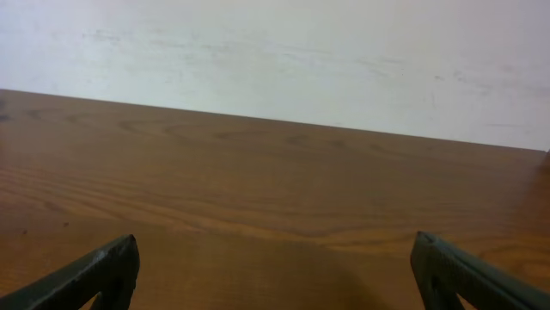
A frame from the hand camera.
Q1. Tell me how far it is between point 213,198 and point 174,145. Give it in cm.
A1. About 16.5 centimeters.

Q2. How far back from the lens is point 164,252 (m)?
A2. About 0.295 meters.

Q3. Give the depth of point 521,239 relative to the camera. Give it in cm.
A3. About 35.6 centimeters.

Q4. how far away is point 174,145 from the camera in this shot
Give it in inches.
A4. About 19.4 inches.

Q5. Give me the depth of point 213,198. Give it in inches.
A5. About 14.9 inches.

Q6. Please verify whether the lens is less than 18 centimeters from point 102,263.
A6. Yes.

